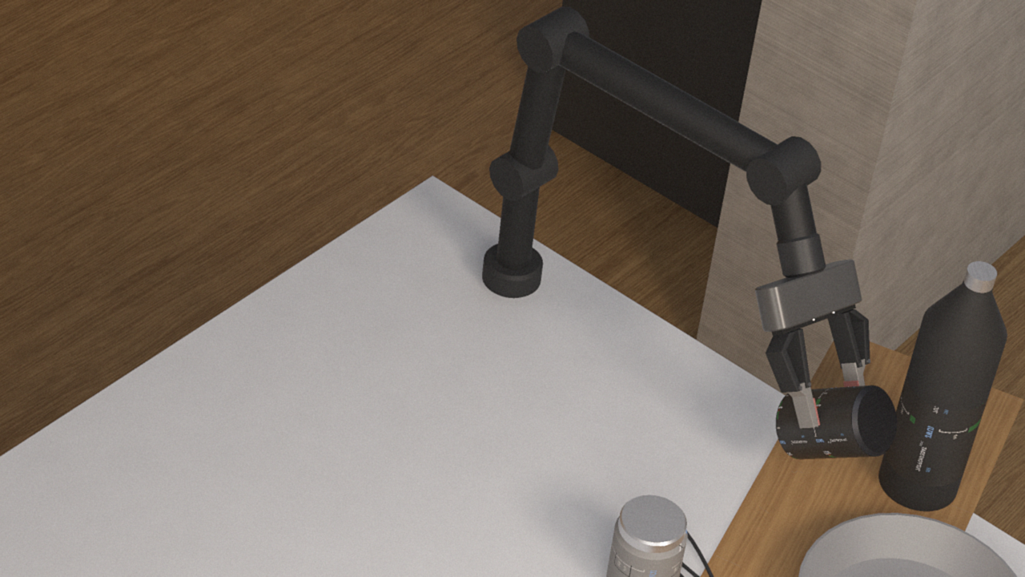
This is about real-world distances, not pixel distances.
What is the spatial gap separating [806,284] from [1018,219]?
1942 millimetres

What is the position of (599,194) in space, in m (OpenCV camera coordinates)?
(0.165, -0.178, 4.182)

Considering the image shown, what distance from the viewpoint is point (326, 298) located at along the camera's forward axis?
2.572 m

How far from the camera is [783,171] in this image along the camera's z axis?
2.264 metres

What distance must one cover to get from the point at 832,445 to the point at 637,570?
24.9 cm

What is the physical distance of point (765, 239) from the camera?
3622 mm

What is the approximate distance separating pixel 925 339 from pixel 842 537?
22.7 centimetres

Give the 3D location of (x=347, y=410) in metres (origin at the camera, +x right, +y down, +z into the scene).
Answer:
(-0.183, 0.135, 2.439)

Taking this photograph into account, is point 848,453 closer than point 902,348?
Yes

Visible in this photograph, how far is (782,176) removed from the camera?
2.263m

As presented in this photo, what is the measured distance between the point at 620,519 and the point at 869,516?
11.34 inches

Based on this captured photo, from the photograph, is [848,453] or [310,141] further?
[310,141]

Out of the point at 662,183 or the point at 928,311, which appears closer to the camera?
the point at 928,311

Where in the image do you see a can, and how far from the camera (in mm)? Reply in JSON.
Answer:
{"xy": [841, 424], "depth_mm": 2271}

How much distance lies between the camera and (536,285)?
102.37 inches

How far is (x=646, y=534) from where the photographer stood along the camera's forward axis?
2.202 m

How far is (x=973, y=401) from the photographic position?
229.0cm

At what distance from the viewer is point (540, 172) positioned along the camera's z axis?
8.170 ft

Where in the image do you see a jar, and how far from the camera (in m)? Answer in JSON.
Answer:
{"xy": [648, 538], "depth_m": 2.199}
